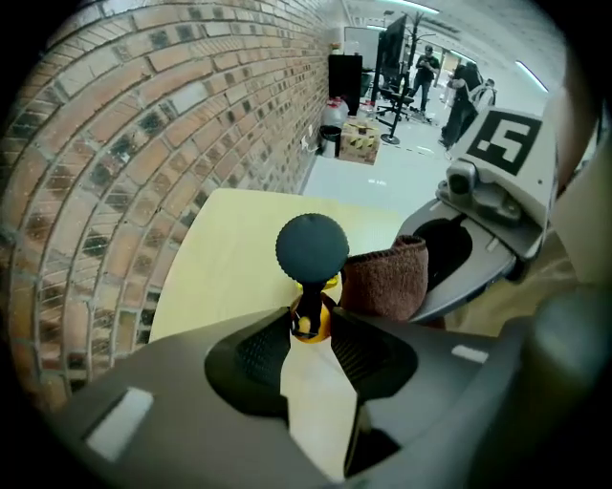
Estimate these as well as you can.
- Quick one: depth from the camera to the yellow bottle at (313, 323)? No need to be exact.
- 9 centimeters
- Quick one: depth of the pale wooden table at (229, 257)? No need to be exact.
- 29 centimeters
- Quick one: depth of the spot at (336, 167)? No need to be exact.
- 144 centimeters
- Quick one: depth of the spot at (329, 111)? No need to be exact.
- 129 centimeters
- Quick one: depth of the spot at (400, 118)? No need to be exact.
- 205 centimeters
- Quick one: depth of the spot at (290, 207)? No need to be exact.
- 33 centimeters
